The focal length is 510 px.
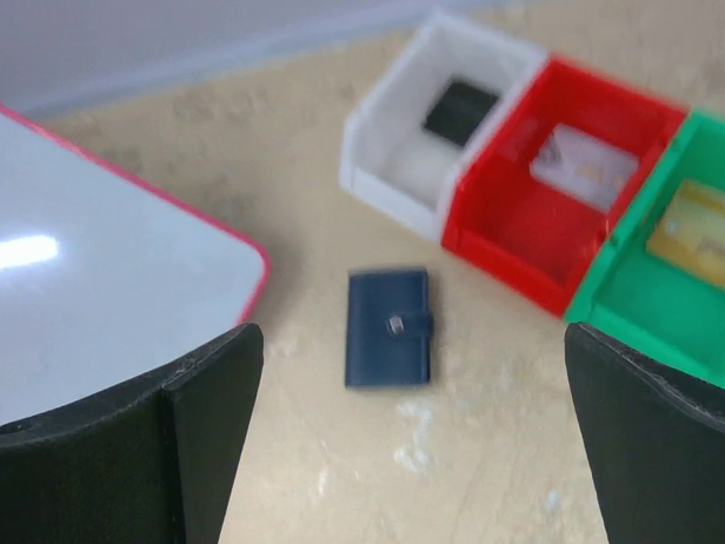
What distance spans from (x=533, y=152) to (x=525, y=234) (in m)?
0.079

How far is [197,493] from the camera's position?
10.9cm

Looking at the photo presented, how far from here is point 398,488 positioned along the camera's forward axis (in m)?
0.412

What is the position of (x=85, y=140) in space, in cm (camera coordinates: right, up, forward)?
(-34.5, 16.4, 68.1)

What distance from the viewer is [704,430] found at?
72mm

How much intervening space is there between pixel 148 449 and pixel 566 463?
1.193 feet

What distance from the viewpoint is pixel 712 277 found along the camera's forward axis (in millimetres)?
373

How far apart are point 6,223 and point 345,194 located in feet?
0.909

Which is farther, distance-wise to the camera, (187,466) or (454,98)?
(454,98)

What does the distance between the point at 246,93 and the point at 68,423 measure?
59.3cm

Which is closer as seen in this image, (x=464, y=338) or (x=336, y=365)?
(x=464, y=338)

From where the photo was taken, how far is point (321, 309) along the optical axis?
1.608ft

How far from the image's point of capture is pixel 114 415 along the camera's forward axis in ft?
0.276

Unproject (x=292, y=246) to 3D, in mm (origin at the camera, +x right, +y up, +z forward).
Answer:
(-68, 25, 525)

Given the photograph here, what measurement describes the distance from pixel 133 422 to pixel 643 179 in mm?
369

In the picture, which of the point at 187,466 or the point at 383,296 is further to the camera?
the point at 383,296

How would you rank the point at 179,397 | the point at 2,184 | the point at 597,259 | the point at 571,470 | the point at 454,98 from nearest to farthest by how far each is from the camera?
the point at 179,397
the point at 597,259
the point at 571,470
the point at 2,184
the point at 454,98

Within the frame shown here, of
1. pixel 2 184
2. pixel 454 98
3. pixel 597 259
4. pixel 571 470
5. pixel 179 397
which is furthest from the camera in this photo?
pixel 454 98

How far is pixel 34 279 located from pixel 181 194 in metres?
0.205

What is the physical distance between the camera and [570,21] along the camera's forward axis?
0.508 m

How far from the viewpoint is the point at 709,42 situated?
45.0 centimetres

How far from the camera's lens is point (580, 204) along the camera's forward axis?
17.16 inches

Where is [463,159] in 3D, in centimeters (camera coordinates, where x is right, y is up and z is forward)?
(8.1, 9.0, 40.4)
